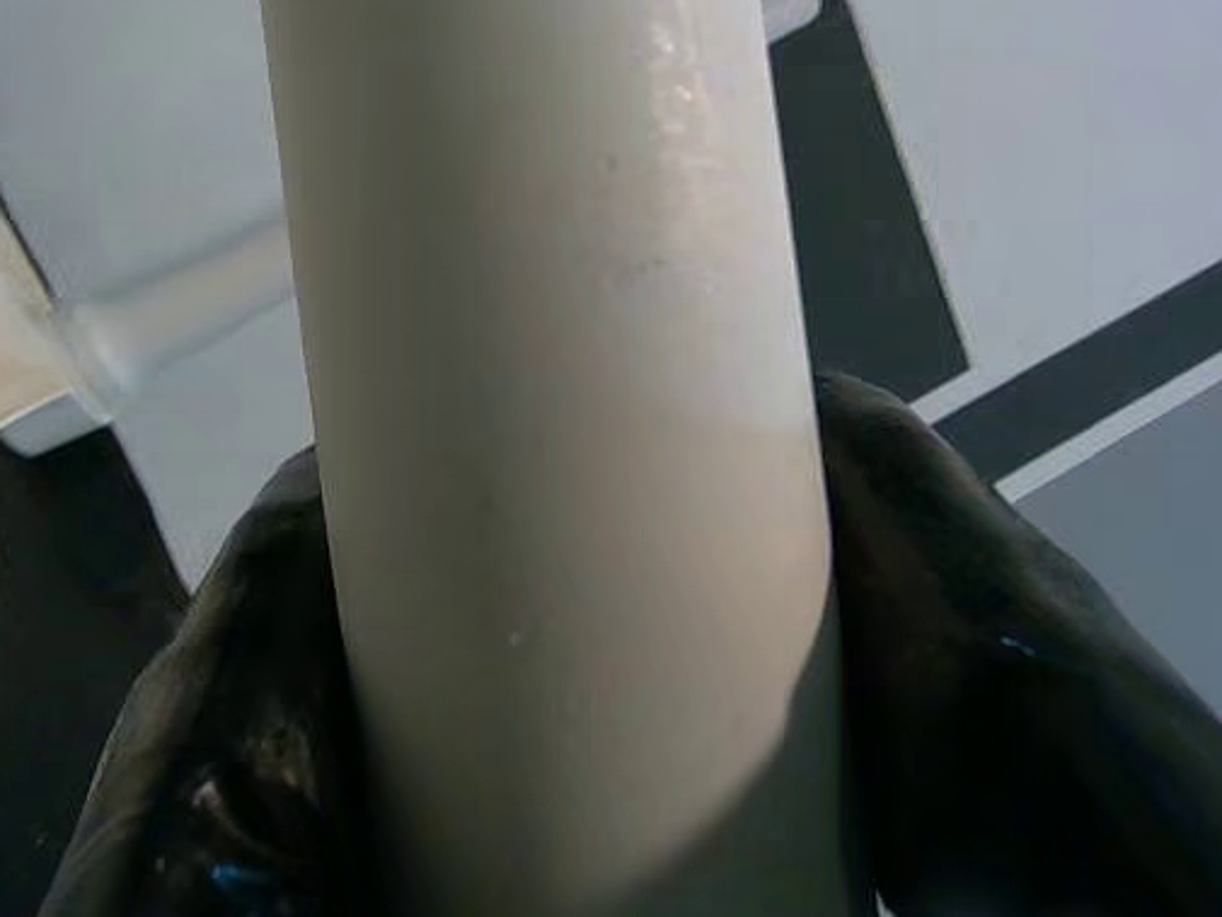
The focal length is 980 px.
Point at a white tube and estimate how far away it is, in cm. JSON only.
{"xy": [514, 35], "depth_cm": 5.7}
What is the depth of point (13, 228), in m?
0.485
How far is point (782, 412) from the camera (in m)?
0.064
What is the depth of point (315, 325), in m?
0.065
